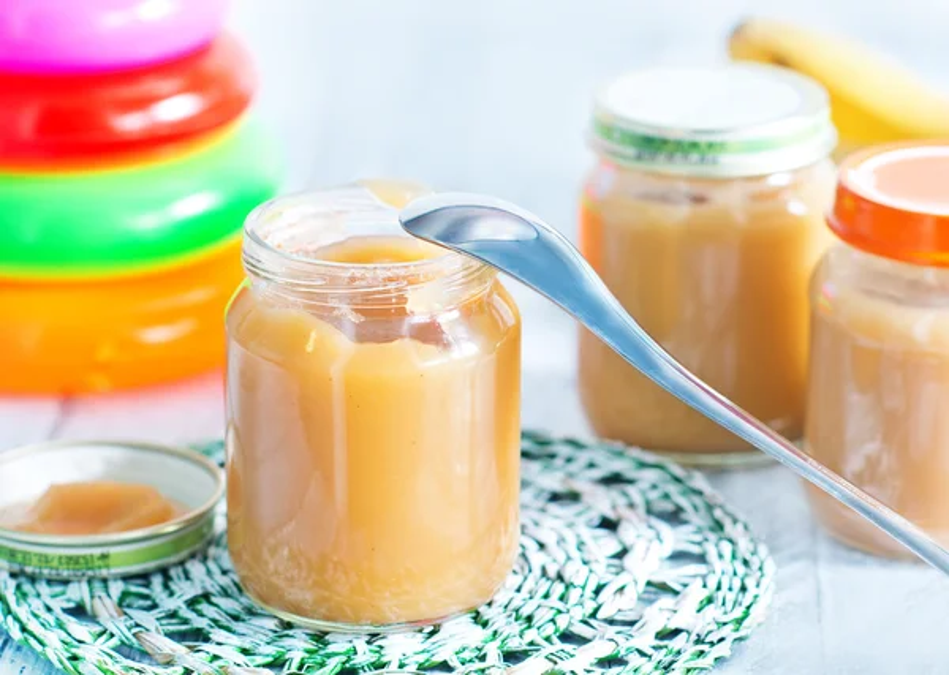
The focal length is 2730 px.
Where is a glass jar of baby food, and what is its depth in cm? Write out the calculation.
Position in the image: (369, 418)
Opposite edges: (347, 187), (388, 626)
Apparent size = √((388 − 347)² + (626 − 187)²) = 441 px
Real size ≈ 9.2 cm
Depth = focal length × real size ÷ apparent size = 2730 × 9.2 ÷ 441 = 57.0 cm
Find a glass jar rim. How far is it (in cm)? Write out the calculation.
Position in the image: (337, 226)
Opposite edges: (245, 230), (492, 271)
Apparent size = √((492 − 245)² + (271 − 230)²) = 250 px
Real size ≈ 5.3 cm
Depth = focal length × real size ÷ apparent size = 2730 × 5.3 ÷ 250 = 57.9 cm
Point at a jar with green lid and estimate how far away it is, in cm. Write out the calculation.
Position in the image: (706, 247)
Opposite edges: (690, 462), (722, 67)
Apparent size = √((722 − 690)² + (462 − 67)²) = 396 px
Real size ≈ 9.4 cm
Depth = focal length × real size ÷ apparent size = 2730 × 9.4 ÷ 396 = 64.8 cm
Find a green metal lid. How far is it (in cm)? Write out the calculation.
Position in the image: (715, 120)
Opposite edges: (595, 120), (829, 120)
Apparent size = 829 − 595 = 234 px
Real size ≈ 5.5 cm
Depth = focal length × real size ÷ apparent size = 2730 × 5.5 ÷ 234 = 64.2 cm
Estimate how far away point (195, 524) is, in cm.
60.2
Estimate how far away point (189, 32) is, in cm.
71.1
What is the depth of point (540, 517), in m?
0.63
